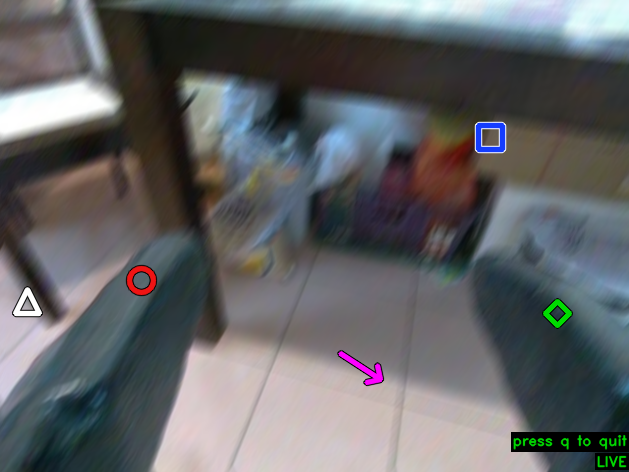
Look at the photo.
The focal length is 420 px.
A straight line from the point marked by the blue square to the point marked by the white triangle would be 1141 millimeters long.
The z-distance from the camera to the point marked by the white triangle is 990 millimeters.
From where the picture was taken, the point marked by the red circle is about 74 millimeters away.
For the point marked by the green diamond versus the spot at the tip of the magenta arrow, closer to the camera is the point marked by the green diamond.
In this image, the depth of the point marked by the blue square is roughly 887 millimeters.
